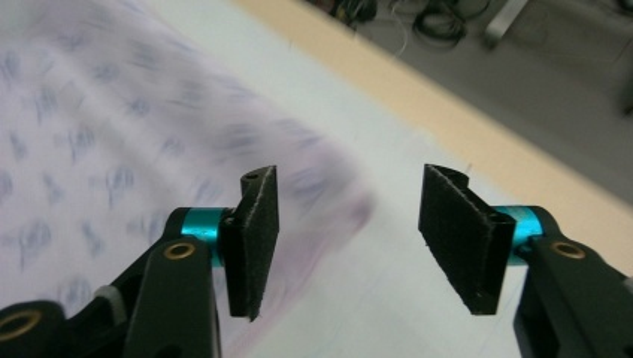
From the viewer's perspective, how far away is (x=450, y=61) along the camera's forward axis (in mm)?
1228

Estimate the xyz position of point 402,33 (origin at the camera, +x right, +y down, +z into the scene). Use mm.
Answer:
(346, -582, 1297)

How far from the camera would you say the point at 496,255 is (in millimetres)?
72

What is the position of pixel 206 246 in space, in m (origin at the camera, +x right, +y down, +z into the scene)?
(-0.023, 0.014, 0.069)

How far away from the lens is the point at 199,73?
11.29 inches

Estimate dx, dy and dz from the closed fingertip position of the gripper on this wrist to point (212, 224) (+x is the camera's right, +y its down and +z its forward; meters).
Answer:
(-0.034, 0.005, -0.034)

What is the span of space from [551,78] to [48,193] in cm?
150.0

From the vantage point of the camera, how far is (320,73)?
0.296 metres

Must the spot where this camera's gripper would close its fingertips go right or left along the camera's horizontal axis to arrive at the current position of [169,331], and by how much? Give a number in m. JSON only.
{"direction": "left", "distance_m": 0.031}

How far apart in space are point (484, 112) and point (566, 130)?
27.5 cm

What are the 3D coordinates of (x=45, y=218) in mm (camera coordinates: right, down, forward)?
(-179, 26, 213)

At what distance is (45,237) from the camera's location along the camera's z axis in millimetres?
207

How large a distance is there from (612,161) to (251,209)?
4.453ft

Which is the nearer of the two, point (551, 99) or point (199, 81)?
point (199, 81)

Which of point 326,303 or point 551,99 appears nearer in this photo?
point 326,303

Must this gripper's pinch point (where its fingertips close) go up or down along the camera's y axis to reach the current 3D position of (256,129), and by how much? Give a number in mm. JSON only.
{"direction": "up", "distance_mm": 47}

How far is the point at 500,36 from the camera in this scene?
1.229m

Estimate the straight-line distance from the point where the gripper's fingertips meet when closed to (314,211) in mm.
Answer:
120

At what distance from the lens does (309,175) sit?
0.245 m

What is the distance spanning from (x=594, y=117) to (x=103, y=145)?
1441 millimetres

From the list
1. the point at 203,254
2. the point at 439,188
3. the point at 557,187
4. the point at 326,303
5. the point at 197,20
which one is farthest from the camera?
the point at 197,20

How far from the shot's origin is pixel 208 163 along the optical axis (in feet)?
0.801

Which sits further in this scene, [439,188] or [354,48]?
[354,48]

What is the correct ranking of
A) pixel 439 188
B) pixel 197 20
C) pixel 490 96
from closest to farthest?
1. pixel 439 188
2. pixel 197 20
3. pixel 490 96

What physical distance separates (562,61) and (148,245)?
1.564m

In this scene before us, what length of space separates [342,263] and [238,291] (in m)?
0.148

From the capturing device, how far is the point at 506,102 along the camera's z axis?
3.741ft
